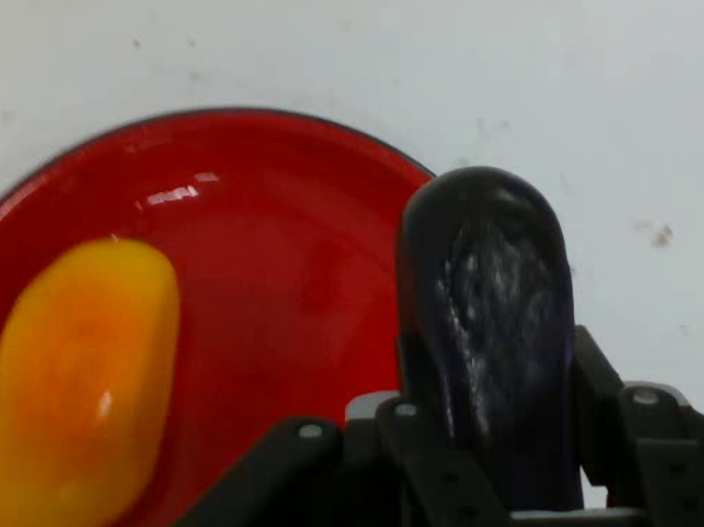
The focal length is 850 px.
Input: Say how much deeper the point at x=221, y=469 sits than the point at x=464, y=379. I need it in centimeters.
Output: About 18.0 cm.
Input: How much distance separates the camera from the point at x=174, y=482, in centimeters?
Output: 35.1 cm or so.
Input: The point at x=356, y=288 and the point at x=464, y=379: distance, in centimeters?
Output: Roughly 20.8 cm.
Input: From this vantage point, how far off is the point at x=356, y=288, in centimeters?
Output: 37.8 cm.
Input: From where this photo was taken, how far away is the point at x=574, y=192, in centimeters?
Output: I'd say 40.1 cm.
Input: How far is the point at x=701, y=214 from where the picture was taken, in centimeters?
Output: Estimated at 40.0 cm.
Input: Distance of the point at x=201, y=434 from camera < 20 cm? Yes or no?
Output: No
